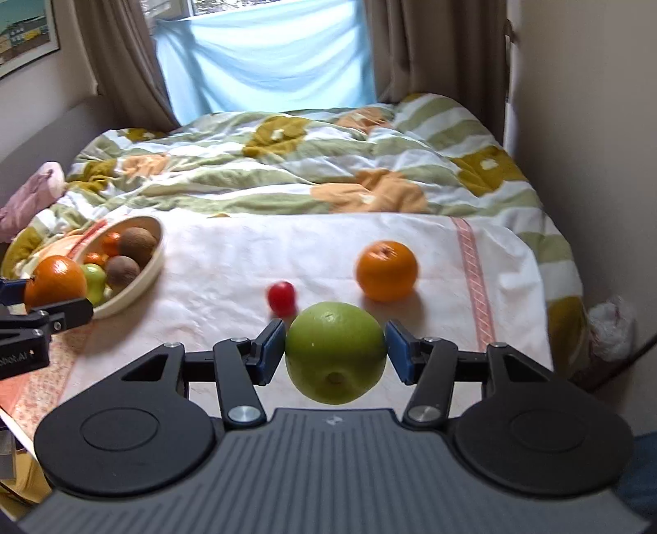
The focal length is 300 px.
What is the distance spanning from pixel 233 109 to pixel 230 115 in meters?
0.368

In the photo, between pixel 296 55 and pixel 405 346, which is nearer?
pixel 405 346

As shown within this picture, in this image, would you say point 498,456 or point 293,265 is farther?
point 293,265

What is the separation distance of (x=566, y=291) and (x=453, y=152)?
1.939 feet

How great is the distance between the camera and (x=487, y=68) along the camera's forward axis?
102.9 centimetres

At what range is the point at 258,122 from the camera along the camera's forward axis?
1094 mm

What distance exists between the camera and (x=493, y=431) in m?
0.047

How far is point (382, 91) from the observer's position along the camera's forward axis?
1209mm

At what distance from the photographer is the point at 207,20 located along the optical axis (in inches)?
45.05

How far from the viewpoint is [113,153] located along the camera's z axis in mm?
1132

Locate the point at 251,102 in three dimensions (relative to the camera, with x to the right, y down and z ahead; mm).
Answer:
(-431, -806, 1462)

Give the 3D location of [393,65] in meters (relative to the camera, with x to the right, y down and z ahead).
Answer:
(0.241, -0.731, 1.017)

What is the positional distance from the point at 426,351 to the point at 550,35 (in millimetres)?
1149

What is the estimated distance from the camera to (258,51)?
1278mm

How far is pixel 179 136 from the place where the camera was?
1.272 m

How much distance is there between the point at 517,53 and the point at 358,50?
746 mm

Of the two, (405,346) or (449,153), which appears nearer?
(405,346)
